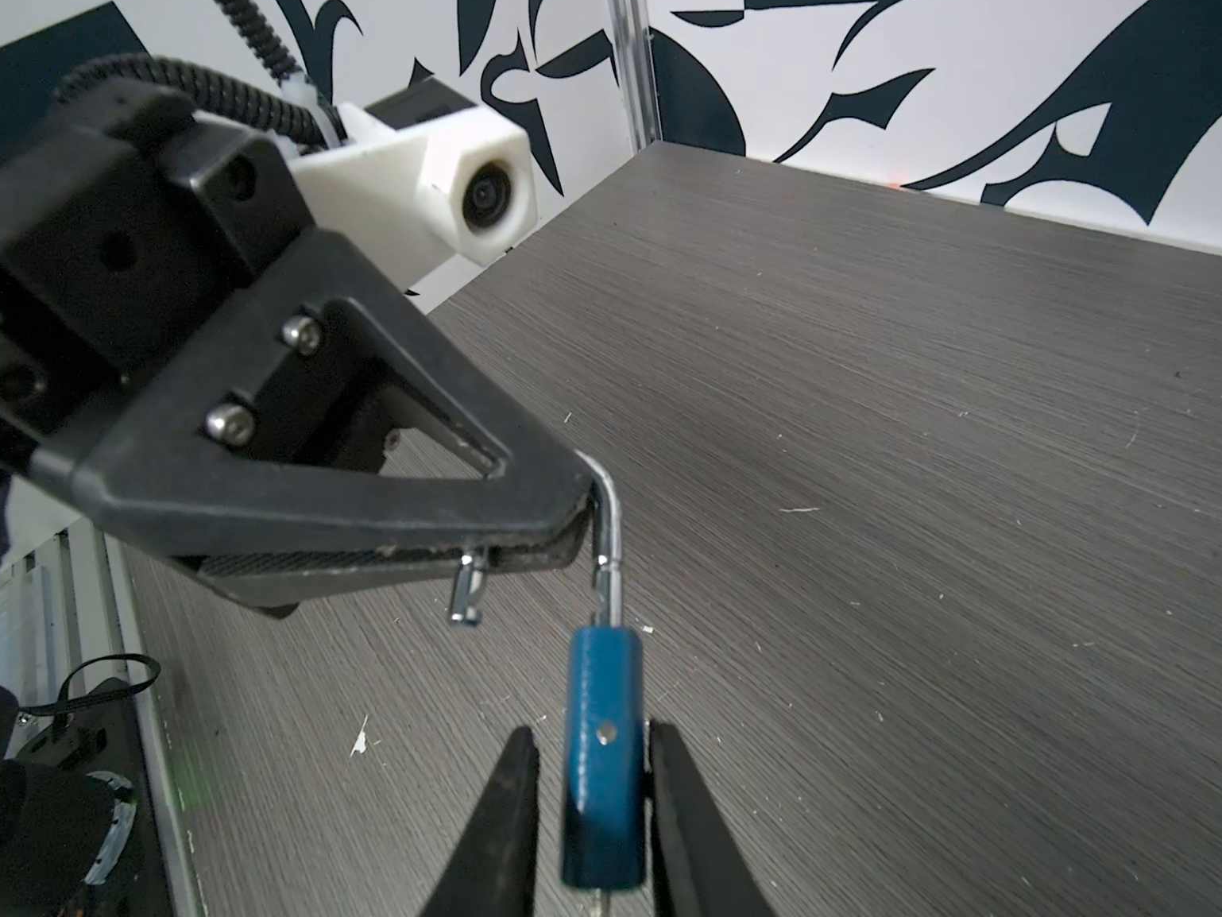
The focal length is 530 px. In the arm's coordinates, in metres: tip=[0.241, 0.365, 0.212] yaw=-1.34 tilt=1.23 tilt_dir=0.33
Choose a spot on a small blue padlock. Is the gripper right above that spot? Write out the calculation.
Small blue padlock: at (604, 788)
Going straight down, the gripper lands at: (589, 751)
Error right in the picture ≈ 0.006 m
Error up in the picture ≈ -0.009 m
Picture right, in the arm's axes = (cos(yaw), sin(yaw)) = (cos(-1.34), sin(-1.34)) = (0.229, -0.973)
Picture up, in the arm's axes = (-sin(yaw), cos(yaw)) = (0.973, 0.229)
Move = error right · picture right + error up · picture up = 0.006 · (0.229, -0.973) + (-0.009) · (0.973, 0.229) = (-0.007, -0.008) m
New position = tip + move = (0.241, 0.365) + (-0.007, -0.008) = (0.234, 0.357) m
Distance to move = √((-0.007)² + (-0.008)²) = 0.011 m
Lined up (within 0.02 m)? 0.011 < 0.02, so yes
